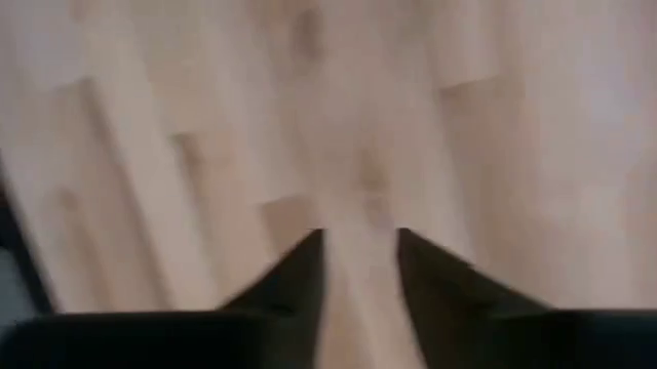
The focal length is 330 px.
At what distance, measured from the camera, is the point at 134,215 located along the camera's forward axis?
9.66 inches

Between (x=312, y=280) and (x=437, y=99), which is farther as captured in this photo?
(x=437, y=99)

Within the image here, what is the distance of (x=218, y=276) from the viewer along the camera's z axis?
248 mm

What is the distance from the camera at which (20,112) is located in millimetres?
240

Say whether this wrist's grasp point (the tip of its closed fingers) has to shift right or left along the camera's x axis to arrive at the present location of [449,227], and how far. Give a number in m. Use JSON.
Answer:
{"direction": "right", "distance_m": 0.068}

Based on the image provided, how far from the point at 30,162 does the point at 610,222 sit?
1.367 feet

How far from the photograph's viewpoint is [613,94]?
8.33 inches

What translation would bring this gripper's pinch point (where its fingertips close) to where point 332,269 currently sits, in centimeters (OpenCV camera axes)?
(-1.3, 4.2, 13.2)

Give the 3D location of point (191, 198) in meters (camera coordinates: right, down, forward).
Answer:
(-0.105, 0.009, 0.240)

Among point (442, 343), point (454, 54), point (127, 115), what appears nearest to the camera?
point (442, 343)

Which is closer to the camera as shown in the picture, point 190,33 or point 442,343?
point 442,343

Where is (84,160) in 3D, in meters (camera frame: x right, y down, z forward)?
(-0.185, -0.019, 0.242)

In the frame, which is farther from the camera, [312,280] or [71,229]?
[71,229]

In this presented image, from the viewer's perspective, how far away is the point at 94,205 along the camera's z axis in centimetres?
24.6

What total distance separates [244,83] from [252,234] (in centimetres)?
10.6

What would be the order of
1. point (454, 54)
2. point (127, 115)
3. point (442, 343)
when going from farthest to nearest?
point (127, 115) > point (454, 54) > point (442, 343)

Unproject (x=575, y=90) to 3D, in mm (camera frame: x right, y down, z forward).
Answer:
(155, -61, 213)

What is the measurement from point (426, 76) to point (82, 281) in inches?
11.71

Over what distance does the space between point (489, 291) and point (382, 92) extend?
0.580ft

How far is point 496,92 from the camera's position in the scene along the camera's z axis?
21.6 centimetres

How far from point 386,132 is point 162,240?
0.596 feet

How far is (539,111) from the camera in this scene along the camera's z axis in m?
0.216

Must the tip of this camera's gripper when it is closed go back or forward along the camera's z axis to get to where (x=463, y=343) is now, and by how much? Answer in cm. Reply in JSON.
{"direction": "back", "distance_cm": 4.8}

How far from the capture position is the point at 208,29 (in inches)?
8.78

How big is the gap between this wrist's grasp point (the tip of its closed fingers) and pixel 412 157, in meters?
0.130

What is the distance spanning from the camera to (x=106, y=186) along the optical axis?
24.4cm

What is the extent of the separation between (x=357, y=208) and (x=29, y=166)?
246 mm
